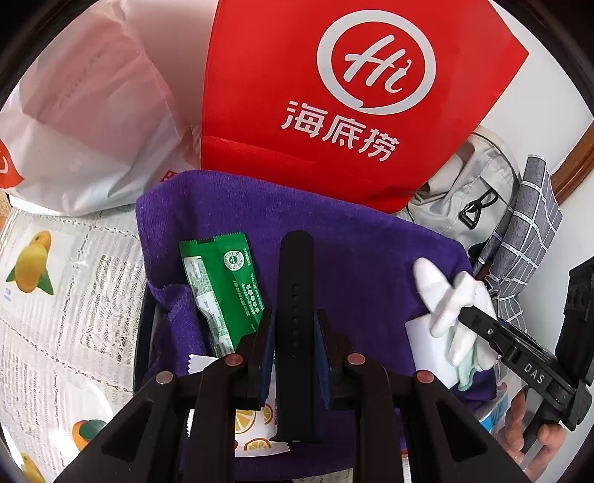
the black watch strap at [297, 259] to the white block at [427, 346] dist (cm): 14.9
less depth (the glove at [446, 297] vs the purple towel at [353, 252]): glove
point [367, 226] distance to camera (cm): 21.0
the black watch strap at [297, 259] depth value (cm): 13.1
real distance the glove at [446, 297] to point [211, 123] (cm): 24.7
